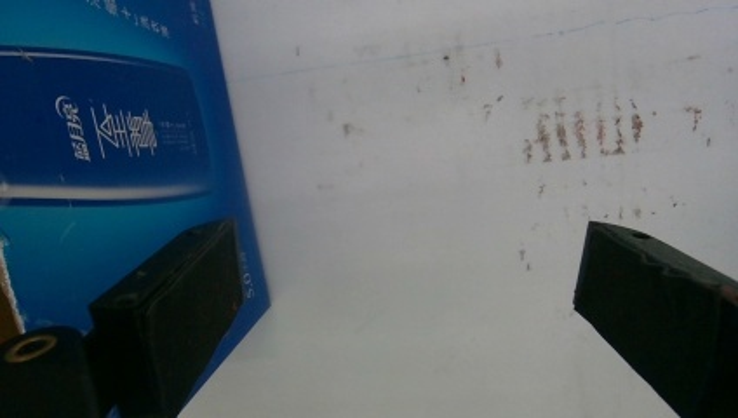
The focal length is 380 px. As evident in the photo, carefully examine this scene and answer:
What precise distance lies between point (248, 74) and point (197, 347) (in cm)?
21.5

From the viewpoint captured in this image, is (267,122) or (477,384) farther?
(477,384)

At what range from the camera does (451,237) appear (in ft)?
0.844

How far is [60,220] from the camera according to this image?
0.388 feet

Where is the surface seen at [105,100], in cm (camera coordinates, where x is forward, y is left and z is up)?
(14.2, 10.0, 4.2)

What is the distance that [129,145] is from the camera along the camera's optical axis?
15.2 centimetres

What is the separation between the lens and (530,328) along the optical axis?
0.868ft

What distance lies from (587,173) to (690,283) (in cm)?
19.8

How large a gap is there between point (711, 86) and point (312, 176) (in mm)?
251

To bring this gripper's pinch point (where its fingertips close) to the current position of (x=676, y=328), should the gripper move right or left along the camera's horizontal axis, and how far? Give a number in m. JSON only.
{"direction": "right", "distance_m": 0.046}

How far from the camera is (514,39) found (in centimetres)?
23.0

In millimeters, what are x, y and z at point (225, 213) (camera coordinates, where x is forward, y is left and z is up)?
(228, 87, -2)

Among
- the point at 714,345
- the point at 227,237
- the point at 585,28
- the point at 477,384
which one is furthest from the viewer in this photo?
the point at 477,384

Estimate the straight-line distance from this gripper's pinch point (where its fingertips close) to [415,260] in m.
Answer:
0.153

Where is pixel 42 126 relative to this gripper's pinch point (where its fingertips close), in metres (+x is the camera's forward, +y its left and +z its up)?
(0.002, 0.111, 0.033)

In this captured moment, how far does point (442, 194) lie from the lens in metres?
0.252

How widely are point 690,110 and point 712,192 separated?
54mm

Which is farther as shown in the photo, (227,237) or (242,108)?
(242,108)

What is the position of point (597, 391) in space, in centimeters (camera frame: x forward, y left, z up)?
(26.9, -16.4, -13.0)

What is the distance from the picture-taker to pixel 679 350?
6.7 centimetres

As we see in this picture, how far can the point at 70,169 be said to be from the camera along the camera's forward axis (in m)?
0.124

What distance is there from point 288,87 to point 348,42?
1.93 inches

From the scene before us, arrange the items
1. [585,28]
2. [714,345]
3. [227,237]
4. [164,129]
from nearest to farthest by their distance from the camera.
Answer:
[714,345]
[227,237]
[164,129]
[585,28]

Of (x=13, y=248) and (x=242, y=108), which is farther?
(x=242, y=108)

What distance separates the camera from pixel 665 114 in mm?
230

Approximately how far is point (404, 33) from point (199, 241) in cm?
20.1

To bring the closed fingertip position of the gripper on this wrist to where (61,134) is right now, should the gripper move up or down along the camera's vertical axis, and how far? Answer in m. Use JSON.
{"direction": "up", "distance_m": 0.032}
